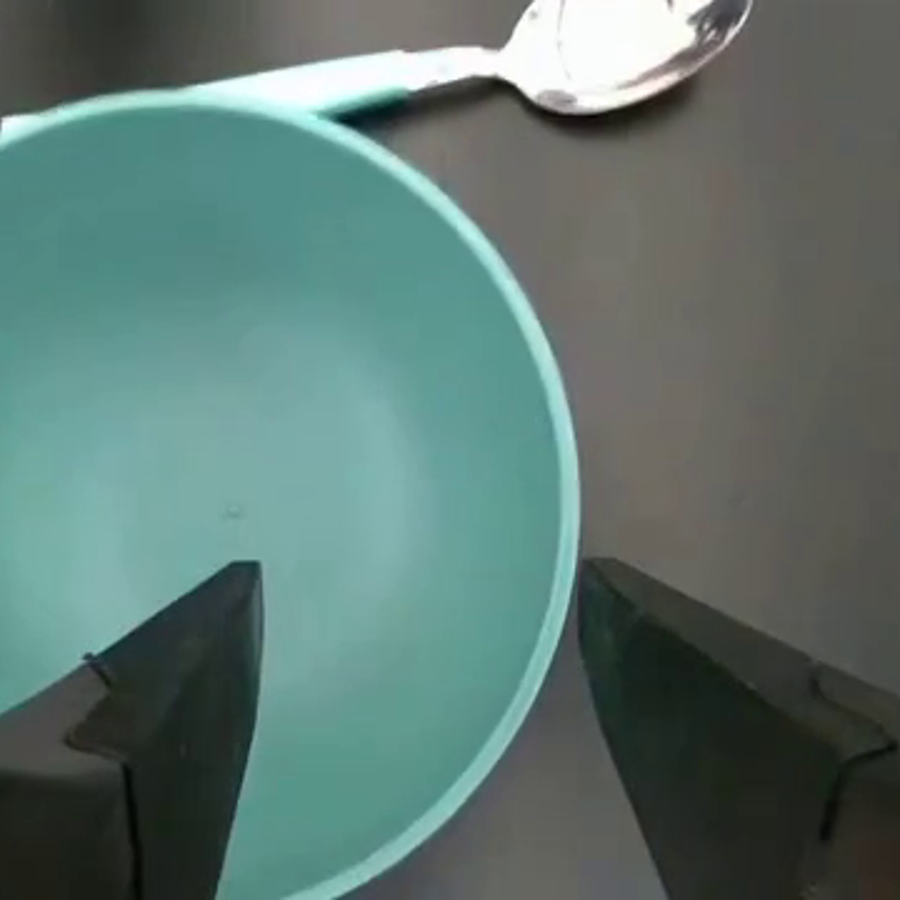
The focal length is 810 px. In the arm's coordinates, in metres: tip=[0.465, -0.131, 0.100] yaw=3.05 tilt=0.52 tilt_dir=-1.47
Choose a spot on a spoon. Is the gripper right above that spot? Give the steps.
Spoon: at (613, 51)
Going straight down, the gripper lands at: (423, 587)
Offset right in the picture ≈ 0.051 m
Offset up in the picture ≈ 0.135 m
Picture right, in the arm's axes = (cos(yaw), sin(yaw)) = (cos(3.05), sin(3.05)) = (-0.996, 0.091)
Picture up, in the arm's axes = (-sin(yaw), cos(yaw)) = (-0.091, -0.996)
Move = offset right × picture right + offset up × picture up = 0.051 × (-0.996, 0.091) + 0.135 × (-0.091, -0.996) = (-0.063, -0.130) m
Target = tip + move = (0.465, -0.131) + (-0.063, -0.130) = (0.402, -0.261) m
Length of the move = √((-0.063)² + (-0.130)²) = 0.144 m
Lined up (within 0.02 m)? 0.144 ≥ 0.02, so no
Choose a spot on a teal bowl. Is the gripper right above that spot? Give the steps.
Teal bowl: at (163, 428)
Going straight down, the gripper lands at: (423, 587)
Offset right in the picture ≈ -0.066 m
Offset up in the picture ≈ 0.039 m
Picture right, in the arm's axes = (cos(yaw), sin(yaw)) = (cos(3.05), sin(3.05)) = (-0.996, 0.091)
Picture up, in the arm's axes = (-sin(yaw), cos(yaw)) = (-0.091, -0.996)
Move = offset right × picture right + offset up × picture up = -0.066 × (-0.996, 0.091) + 0.039 × (-0.091, -0.996) = (0.062, -0.045) m
Target = tip + move = (0.465, -0.131) + (0.062, -0.045) = (0.527, -0.176) m
Length of the move = √(0.062² + (-0.045)²) = 0.077 m
Lined up (within 0.02 m)? 0.077 ≥ 0.02, so no
